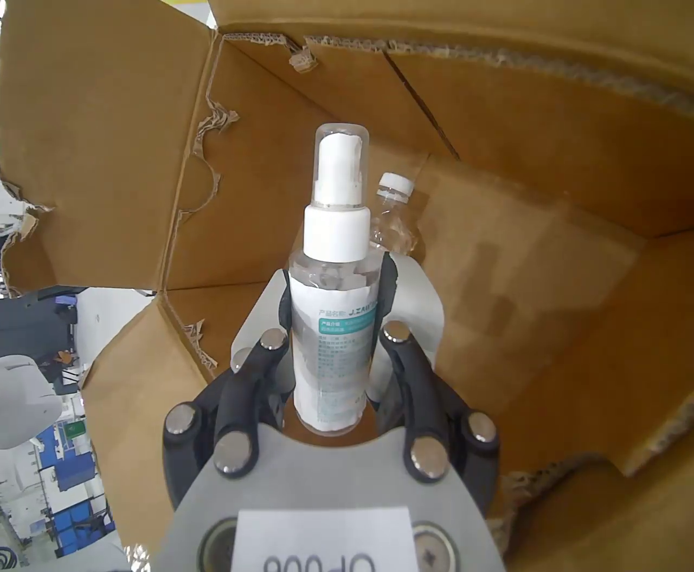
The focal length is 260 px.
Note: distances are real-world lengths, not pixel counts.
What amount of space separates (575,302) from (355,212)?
0.191m

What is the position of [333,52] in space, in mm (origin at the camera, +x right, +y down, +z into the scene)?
(-1, -119, 131)

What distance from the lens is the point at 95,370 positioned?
230 millimetres

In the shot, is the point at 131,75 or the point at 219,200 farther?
the point at 219,200

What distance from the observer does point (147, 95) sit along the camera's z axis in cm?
17.6

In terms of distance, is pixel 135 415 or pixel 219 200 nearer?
pixel 135 415

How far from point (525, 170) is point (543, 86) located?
0.101 meters

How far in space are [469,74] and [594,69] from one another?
0.044 m

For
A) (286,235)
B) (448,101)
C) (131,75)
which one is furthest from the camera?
(286,235)

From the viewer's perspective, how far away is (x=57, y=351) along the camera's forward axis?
12.892 ft

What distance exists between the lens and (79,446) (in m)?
3.462

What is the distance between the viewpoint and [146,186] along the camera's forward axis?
0.206 m

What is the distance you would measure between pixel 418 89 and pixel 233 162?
172 millimetres

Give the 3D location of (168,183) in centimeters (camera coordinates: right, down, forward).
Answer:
(-13.9, -8.0, 21.4)

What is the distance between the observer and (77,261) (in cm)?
20.6

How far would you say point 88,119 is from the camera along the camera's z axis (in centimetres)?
16.6

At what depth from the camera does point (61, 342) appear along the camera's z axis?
156.83 inches

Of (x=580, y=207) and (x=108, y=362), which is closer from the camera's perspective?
(x=580, y=207)

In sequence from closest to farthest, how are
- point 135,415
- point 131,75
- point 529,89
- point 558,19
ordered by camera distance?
point 558,19, point 529,89, point 131,75, point 135,415

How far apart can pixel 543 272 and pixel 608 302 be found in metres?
0.044

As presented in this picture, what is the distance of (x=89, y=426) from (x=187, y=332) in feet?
0.379

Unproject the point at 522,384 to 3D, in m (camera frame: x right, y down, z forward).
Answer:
(0.150, 0.084, 0.199)

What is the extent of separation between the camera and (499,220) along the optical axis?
205 millimetres
